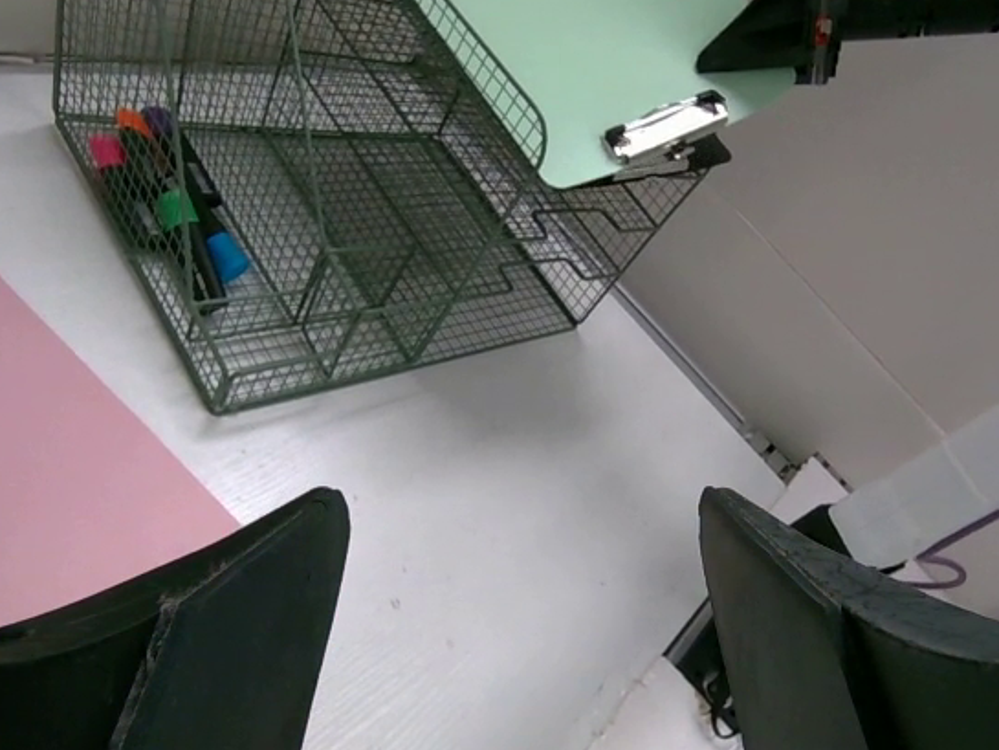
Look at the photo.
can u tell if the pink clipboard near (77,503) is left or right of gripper left
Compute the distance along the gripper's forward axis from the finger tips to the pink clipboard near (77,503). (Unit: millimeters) 145
